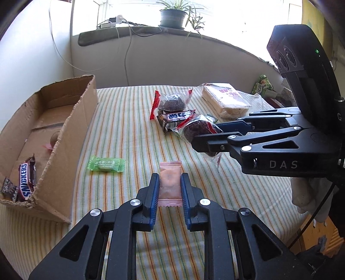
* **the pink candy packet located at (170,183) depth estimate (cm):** 11.8
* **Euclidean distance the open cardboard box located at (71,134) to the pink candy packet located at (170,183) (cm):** 12.2
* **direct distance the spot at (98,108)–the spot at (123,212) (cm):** 23.4
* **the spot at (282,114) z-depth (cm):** 11.0
